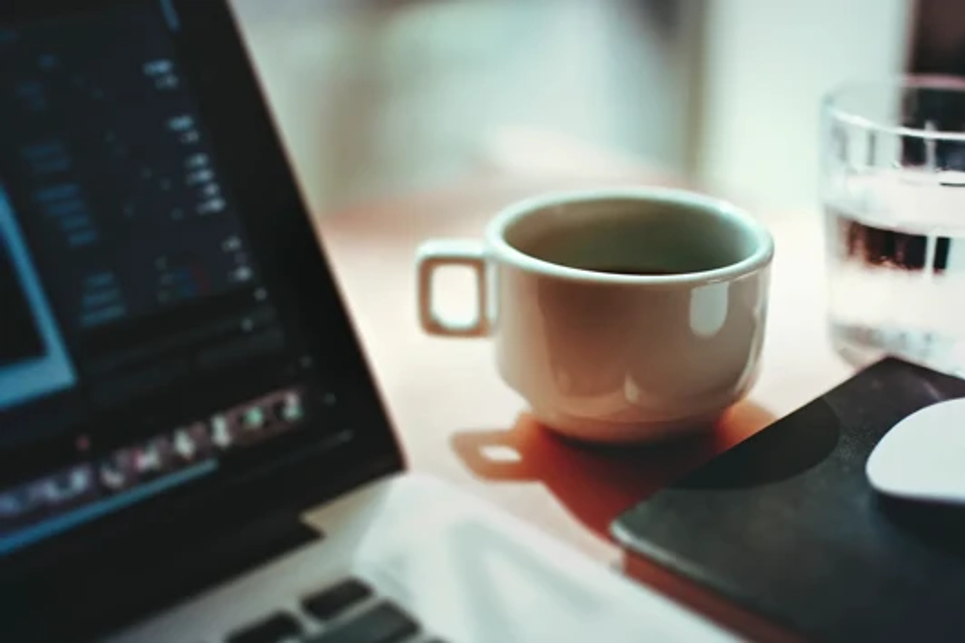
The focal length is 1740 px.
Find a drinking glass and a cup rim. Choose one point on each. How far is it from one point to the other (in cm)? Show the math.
Drinking glass: pixel (936, 213), depth ≈ 55.5 cm
Cup rim: pixel (627, 193), depth ≈ 55.1 cm
Offset across the image ≈ 9.9 cm
Depth offset = 55.5 - 55.1 = 0.4 cm
Total distance = √(offset across the image² + depth offset²) = √(9.9² + 0.4²) = 9.9 cm
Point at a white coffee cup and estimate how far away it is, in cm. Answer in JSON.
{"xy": [615, 307], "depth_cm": 48.4}
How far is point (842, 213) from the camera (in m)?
0.57
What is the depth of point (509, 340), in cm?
51.2
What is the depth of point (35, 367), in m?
0.45
